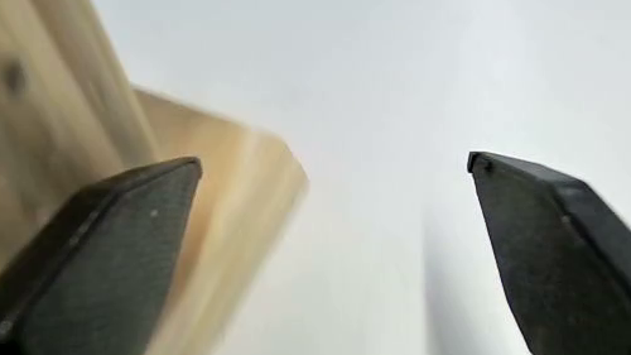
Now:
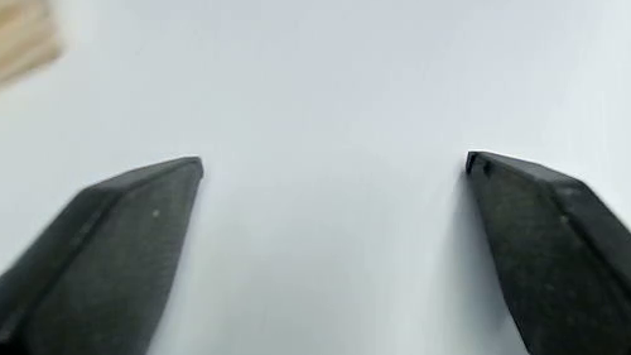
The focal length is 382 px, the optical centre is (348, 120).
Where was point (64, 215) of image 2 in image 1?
on the gripper
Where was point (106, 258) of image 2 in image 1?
on the gripper
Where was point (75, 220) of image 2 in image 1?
on the gripper
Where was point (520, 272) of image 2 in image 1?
on the gripper
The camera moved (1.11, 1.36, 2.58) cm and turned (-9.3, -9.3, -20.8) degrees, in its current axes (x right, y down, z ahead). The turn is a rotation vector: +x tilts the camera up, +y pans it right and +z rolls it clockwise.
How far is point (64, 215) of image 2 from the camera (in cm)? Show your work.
In image 1: it moves with the camera, so can't triangulate
Estimated depth ~ 6.4 cm
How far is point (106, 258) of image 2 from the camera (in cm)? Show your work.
In image 1: it moves with the camera, so can't triangulate
Estimated depth ~ 6.3 cm
